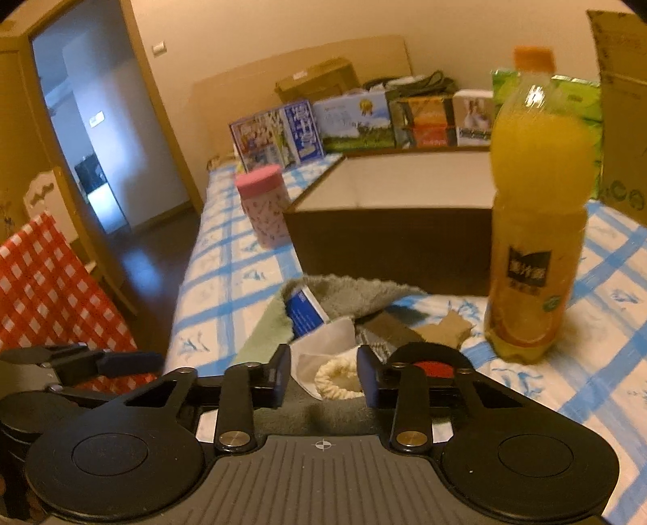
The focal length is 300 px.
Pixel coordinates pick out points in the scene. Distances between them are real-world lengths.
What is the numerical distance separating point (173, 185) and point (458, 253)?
9.661 ft

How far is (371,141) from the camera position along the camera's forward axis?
911 mm

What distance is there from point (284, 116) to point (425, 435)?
1.024m

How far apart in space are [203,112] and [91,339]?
1395 millimetres

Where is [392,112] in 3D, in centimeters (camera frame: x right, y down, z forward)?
(21.6, -52.0, 82.7)

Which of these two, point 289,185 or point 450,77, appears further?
point 450,77

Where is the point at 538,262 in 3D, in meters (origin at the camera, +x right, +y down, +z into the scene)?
(0.160, -0.012, 0.184)

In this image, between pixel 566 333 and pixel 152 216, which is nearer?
pixel 566 333

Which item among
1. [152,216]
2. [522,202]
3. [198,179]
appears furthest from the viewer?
[152,216]

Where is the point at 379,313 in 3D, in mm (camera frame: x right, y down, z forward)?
(58, 37, 311)

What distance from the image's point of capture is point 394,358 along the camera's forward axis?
250 millimetres

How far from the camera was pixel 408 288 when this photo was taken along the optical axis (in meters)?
0.302

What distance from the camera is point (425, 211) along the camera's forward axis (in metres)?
0.289

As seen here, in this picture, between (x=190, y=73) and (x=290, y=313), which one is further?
(x=190, y=73)

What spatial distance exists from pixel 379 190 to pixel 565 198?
16.62 inches

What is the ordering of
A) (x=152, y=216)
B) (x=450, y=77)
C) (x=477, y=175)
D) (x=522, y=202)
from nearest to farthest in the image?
(x=522, y=202) < (x=477, y=175) < (x=450, y=77) < (x=152, y=216)

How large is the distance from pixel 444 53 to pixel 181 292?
1.724 metres

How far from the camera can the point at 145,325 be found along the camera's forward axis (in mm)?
1462

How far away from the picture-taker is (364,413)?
0.164 meters

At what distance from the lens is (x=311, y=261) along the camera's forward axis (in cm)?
40.2

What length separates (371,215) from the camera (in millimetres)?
319

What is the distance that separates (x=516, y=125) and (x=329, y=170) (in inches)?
14.22

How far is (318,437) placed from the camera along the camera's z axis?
6.3 cm
